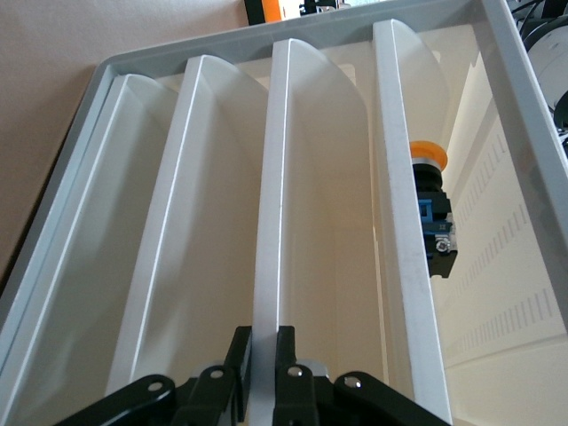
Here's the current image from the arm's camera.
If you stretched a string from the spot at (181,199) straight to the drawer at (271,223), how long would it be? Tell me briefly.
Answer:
Somewhere around 6.5 centimeters.
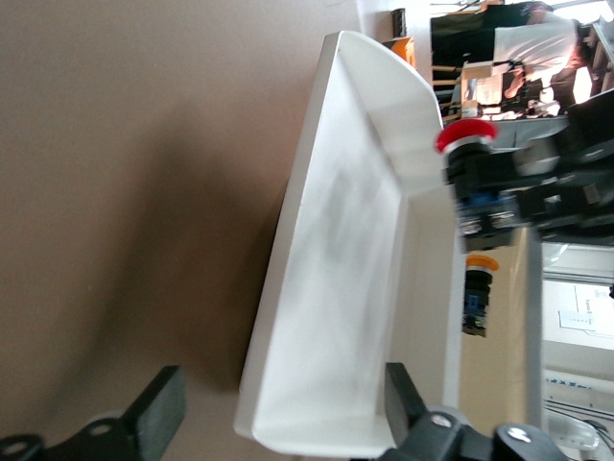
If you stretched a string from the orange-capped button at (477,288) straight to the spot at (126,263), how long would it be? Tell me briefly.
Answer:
Somewhere around 32.7 centimeters.
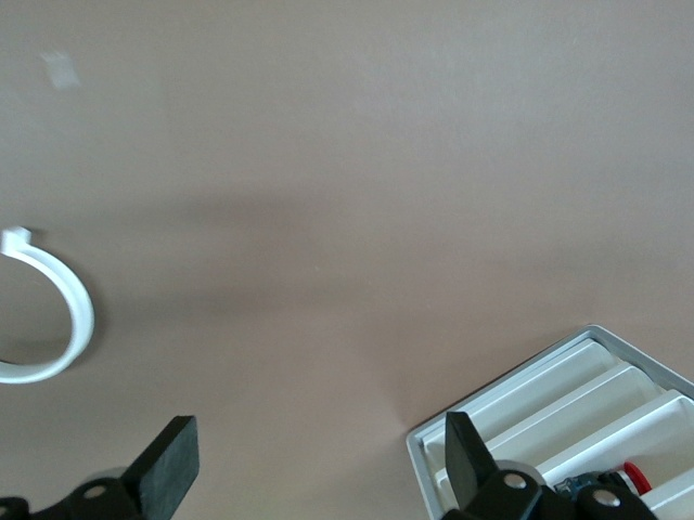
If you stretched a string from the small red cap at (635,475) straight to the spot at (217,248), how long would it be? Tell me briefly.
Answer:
Somewhere around 46.9 centimeters.
